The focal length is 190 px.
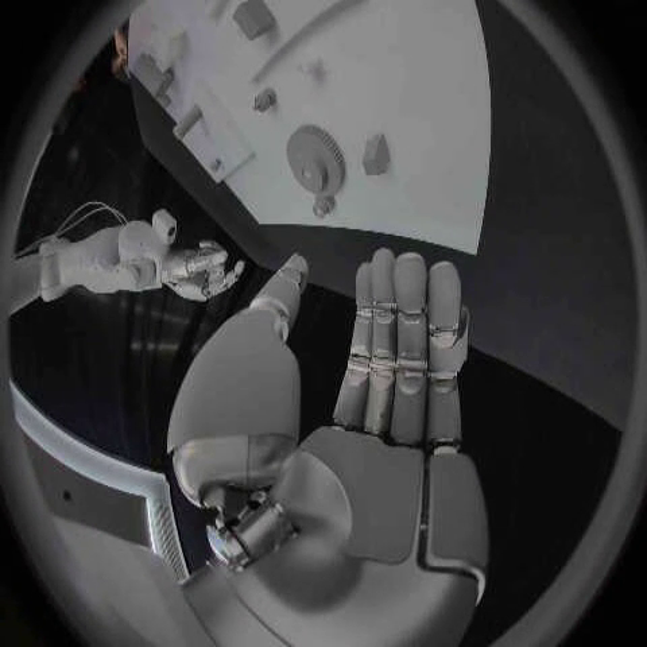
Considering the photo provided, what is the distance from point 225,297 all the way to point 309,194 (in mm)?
1261

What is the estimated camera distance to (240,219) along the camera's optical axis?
385 millimetres

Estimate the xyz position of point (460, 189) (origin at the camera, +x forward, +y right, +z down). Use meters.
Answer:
(0.096, 0.096, -0.076)

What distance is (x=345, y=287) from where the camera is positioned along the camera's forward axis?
1.181 ft

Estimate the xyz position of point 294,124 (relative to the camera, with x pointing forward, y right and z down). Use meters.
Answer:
(0.125, -0.028, -0.141)

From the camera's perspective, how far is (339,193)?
16.9 cm

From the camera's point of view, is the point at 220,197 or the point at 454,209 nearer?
the point at 454,209

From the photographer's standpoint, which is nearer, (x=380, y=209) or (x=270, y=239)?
(x=380, y=209)

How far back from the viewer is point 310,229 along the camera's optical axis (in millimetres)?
271

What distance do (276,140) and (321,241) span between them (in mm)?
147

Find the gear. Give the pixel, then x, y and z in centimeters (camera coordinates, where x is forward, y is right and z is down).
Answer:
(316,161), at (13.3, -0.8, -11.0)

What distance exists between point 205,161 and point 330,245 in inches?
9.21

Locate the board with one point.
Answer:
(405, 95)

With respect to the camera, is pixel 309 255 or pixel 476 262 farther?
pixel 309 255

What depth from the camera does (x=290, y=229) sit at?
0.31m

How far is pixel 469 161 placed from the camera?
78 millimetres

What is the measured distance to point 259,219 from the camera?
12.68 inches

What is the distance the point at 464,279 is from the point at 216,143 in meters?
0.33

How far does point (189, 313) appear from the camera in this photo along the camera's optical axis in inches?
43.39
